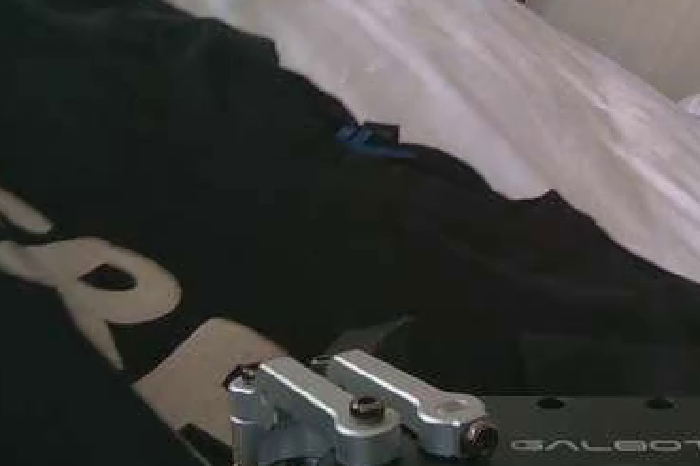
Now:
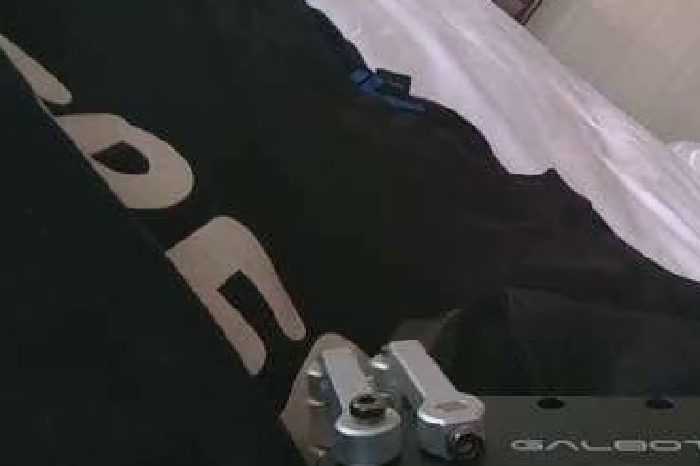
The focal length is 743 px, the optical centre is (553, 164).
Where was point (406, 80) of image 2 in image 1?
[395, 128]
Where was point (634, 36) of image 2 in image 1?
out of view
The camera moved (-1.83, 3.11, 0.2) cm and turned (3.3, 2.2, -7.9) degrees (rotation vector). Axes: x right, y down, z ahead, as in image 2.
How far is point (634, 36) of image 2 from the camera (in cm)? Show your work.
Match in image 1: out of view, so can't triangulate
Estimated depth ≈ 351.3 cm
